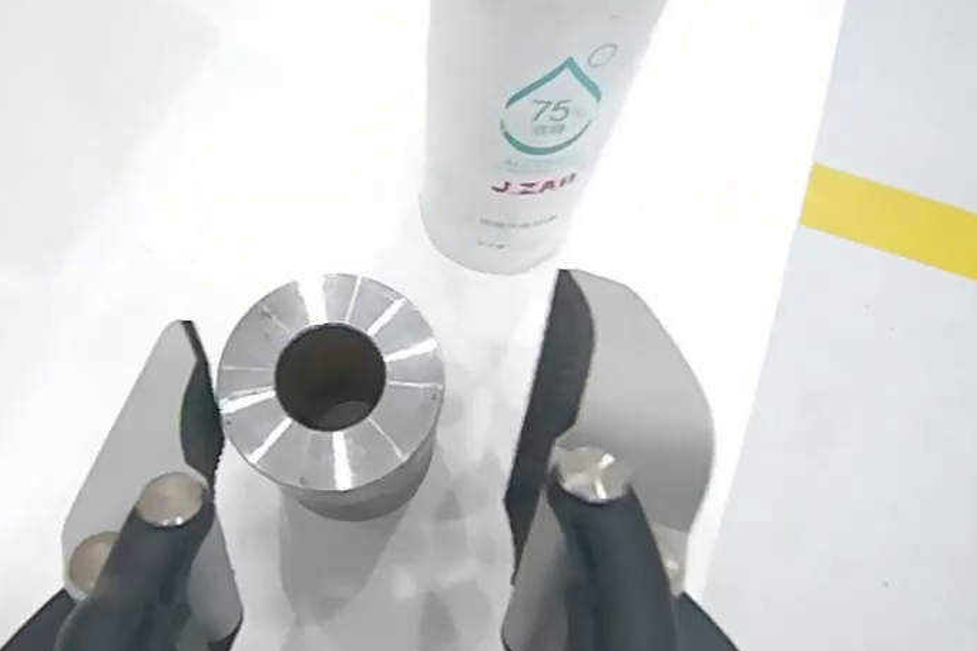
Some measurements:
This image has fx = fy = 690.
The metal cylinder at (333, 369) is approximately 3.4 centimetres in width.
